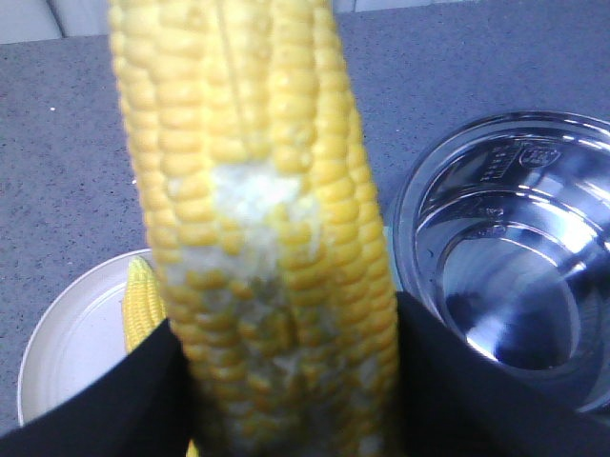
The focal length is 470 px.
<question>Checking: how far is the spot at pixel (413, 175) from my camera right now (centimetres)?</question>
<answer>approximately 34.4 centimetres</answer>
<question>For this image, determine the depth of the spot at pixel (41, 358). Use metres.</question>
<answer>approximately 0.389 metres</answer>
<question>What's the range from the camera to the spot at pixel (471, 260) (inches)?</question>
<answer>approximately 16.4 inches</answer>
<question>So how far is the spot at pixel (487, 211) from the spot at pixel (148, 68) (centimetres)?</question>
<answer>approximately 39.1 centimetres</answer>
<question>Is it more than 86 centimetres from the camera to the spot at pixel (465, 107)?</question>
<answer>no</answer>
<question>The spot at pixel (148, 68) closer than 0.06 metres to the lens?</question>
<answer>no</answer>
